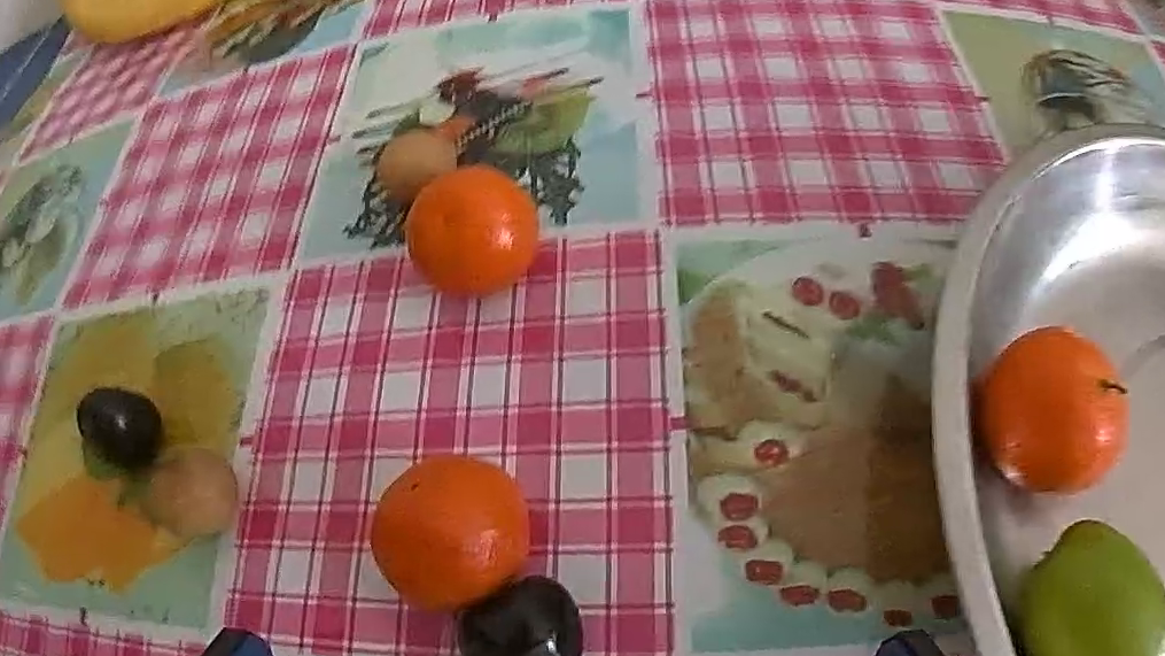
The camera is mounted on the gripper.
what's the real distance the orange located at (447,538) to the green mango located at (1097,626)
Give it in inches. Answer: 5.6 in
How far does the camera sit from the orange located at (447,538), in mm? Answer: 146 mm
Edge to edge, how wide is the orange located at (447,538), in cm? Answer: 3.6 cm
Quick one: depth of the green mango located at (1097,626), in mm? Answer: 112 mm
